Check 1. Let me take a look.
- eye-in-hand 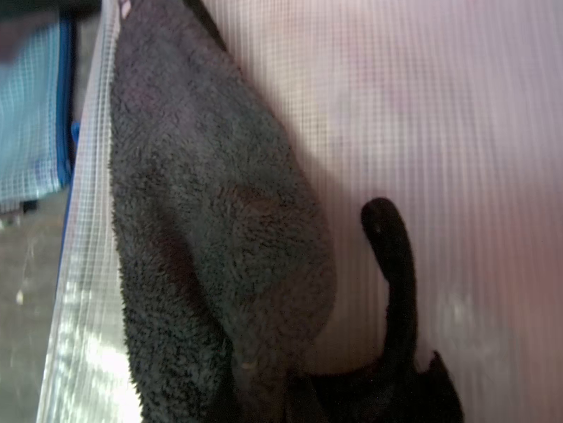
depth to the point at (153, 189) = 10.3 centimeters
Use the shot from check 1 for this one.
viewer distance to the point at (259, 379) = 7.1 centimeters
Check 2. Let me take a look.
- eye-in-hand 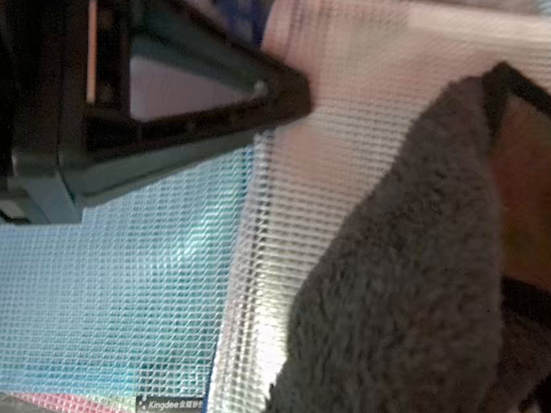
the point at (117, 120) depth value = 13.5 centimeters
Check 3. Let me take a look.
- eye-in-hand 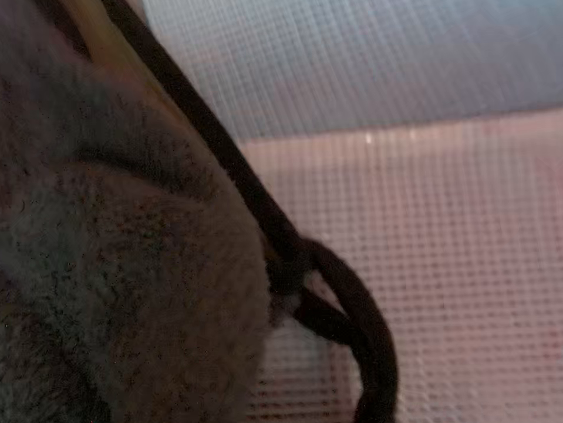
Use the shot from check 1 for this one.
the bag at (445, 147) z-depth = 10.0 centimeters
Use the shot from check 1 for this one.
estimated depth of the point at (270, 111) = 10.4 centimeters
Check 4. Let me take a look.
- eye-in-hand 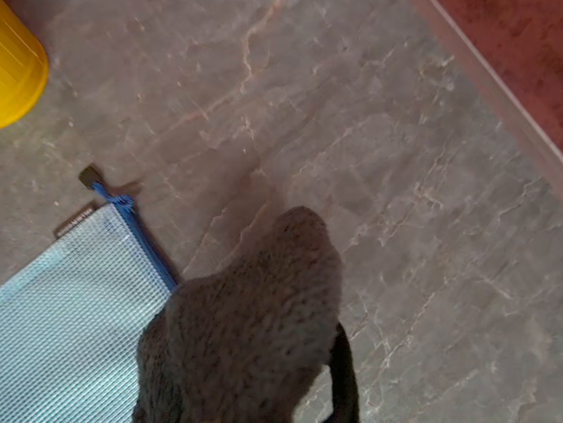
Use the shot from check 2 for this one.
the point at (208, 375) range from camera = 19.5 centimeters
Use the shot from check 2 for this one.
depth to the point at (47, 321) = 23.7 centimeters
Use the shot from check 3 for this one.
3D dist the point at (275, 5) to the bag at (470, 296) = 10.3 centimeters
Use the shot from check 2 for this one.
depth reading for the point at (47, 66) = 12.9 centimeters
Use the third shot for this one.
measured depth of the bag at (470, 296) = 13.7 centimeters
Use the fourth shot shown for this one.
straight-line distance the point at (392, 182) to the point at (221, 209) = 12.5 centimeters
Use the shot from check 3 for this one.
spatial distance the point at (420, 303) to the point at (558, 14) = 10.3 centimeters
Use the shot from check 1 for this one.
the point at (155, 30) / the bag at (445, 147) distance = 14.1 centimeters
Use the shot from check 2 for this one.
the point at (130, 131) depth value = 13.9 centimeters
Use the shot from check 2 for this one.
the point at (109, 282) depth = 22.3 centimeters
